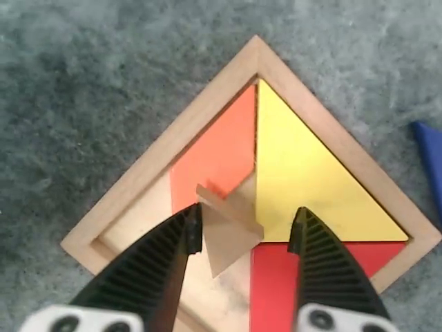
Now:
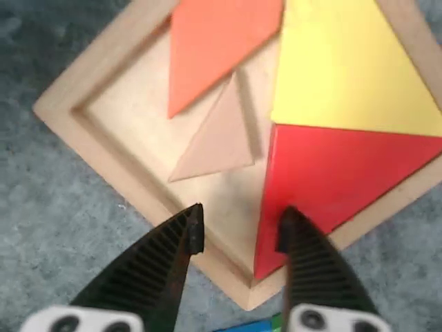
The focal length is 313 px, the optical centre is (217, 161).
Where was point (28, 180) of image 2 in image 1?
[56, 298]
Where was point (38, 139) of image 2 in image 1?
[64, 264]
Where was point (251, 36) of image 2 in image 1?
[228, 174]
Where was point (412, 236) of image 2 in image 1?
[392, 315]
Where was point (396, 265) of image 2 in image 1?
out of view
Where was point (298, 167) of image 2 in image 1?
[280, 270]
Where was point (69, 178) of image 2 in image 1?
hidden
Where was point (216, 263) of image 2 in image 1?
out of view
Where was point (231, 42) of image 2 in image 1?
[213, 180]
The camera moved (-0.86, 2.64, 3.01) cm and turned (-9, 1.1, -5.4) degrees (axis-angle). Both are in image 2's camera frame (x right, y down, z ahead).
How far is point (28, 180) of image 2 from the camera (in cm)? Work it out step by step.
Same point in image 1: (56, 298)
Lens distortion: small
Without the rotation = (56, 298) rotated by (9, -1.1, 5.4) degrees = (47, 229)
Shift in y = 229 - 180 = 49 px
Pixels from centre = 229 - 161 = 68 px
Depth = (focal length * move down - pixels from centre * move ahead) / shift = (313 * 2.64 - 68 * 3.01) / 49 = (826.32 - 204.68) / 49 = 621.64 / 49 = 12.7 cm
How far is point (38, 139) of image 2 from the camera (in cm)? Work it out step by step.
Same point in image 1: (64, 264)
Lens distortion: small
Without the rotation = (64, 264) rotated by (9, -1.1, 5.4) degrees = (55, 198)
Shift in y = 198 - 139 = 59 px
Pixels from centre = 198 - 161 = 37 px
Depth = (focal length * move down - pixels from centre * move ahead) / shift = (313 * 2.64 - 37 * 3.01) / 59 = (826.32 - 111.37) / 59 = 714.95 / 59 = 12.1 cm
